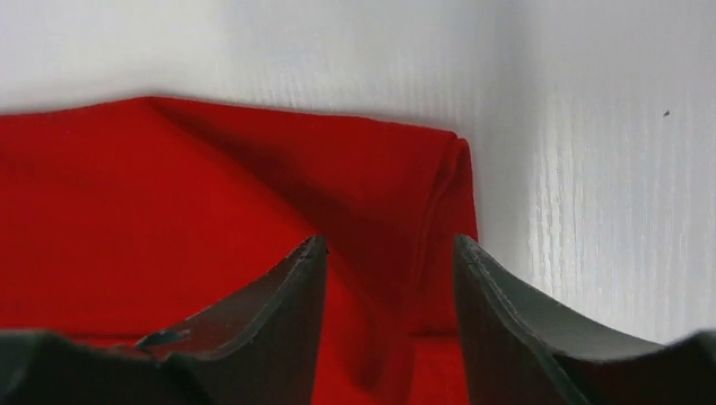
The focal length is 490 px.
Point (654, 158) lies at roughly 15.5 cm from the camera.
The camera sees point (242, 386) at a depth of 7.0 cm.
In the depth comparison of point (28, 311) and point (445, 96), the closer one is point (445, 96).
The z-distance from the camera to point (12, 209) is 21.7 cm.
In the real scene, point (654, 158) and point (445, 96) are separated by 7.3 cm, point to point.
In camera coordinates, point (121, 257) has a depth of 21.1 cm.
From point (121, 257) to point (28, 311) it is 5.9 cm.
